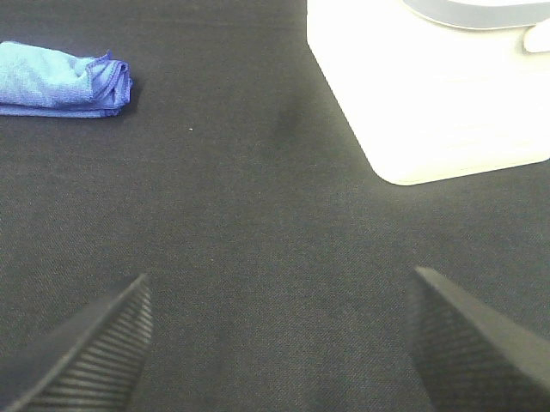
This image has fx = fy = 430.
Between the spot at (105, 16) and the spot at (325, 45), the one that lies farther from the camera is the spot at (105, 16).
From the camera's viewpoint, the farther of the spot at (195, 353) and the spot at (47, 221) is the spot at (47, 221).
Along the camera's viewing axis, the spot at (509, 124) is 391 millimeters out.
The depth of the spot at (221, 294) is 362 millimeters.
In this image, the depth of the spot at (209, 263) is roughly 379 millimeters.
